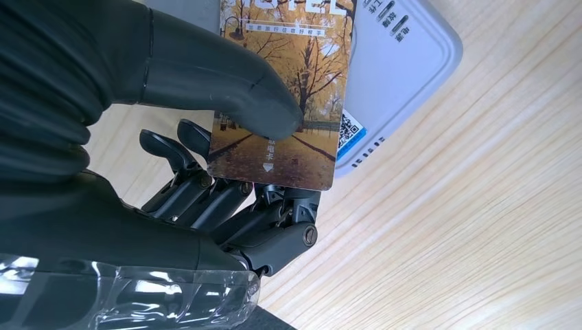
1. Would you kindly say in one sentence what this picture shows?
The picture shows a black robotic hand gripping an autumn-themed card in front of a pale plastic device on a wood-grain surface.
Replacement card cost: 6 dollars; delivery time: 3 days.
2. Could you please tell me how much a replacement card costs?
6 dollars
3. Camera-to-surface at 446,148 range?
Roughly 171 millimetres.
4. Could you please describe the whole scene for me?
A black robotic hand holds a card printed with an autumn scene of trees and a path. Behind the card is a pale plastic device with rounded corners and a QR code label. Everything is set over a light surface with a wood-grain pattern.
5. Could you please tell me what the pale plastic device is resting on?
A light wood-grain surface
